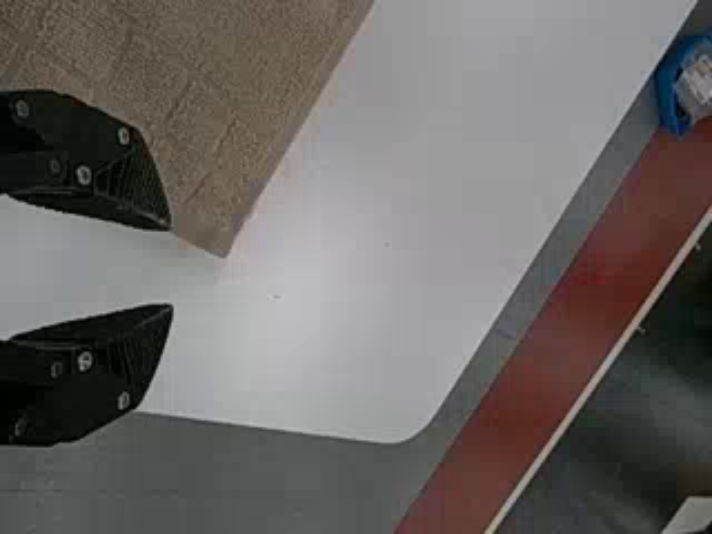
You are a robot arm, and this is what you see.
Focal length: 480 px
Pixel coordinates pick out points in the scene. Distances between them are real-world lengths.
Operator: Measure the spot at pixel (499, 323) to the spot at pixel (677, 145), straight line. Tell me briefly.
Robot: Somewhere around 1.09 meters.
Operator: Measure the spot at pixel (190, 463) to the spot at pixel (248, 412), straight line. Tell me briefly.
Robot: Somewhere around 1.22 meters.
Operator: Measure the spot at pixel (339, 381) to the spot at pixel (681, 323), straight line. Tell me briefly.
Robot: Somewhere around 3.32 meters.
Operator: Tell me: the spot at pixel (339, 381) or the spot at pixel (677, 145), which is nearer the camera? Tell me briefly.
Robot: The nearer one is the spot at pixel (339, 381).
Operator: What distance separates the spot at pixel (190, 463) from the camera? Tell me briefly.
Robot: About 1.39 meters.
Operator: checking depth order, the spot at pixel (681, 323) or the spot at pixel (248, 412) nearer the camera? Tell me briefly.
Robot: The spot at pixel (248, 412) is in front.
